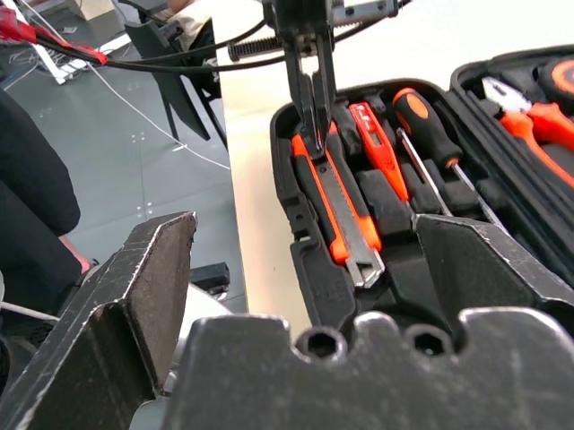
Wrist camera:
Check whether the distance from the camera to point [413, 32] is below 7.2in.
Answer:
No.
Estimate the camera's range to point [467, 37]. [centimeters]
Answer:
37.5cm, roughly.
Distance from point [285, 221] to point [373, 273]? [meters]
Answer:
That's roughly 0.080m.
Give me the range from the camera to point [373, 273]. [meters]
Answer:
Maybe 0.197m.
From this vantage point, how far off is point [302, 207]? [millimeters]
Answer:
Estimated at 225mm.
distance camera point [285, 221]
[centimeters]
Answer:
It's roughly 25.4cm from the lens.
